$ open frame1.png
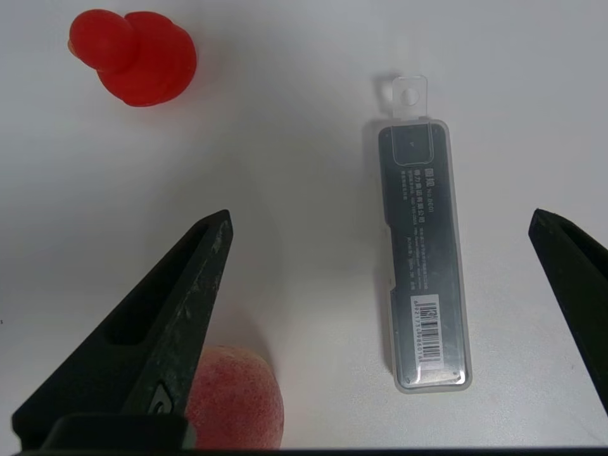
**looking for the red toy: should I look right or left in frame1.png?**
left

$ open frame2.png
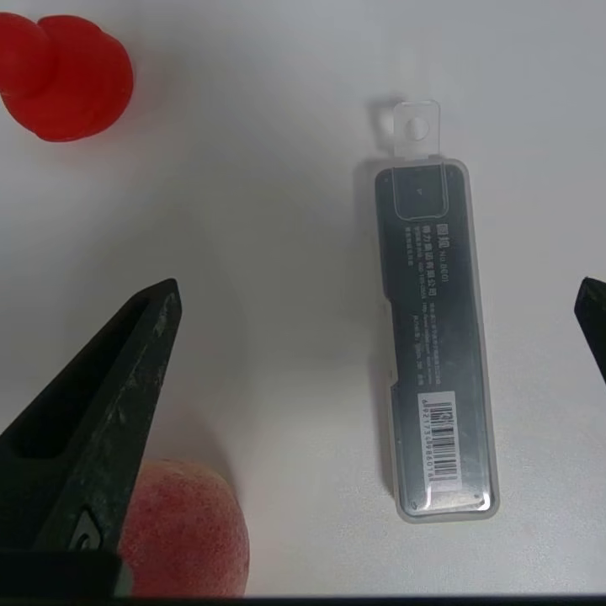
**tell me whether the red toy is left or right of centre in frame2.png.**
left

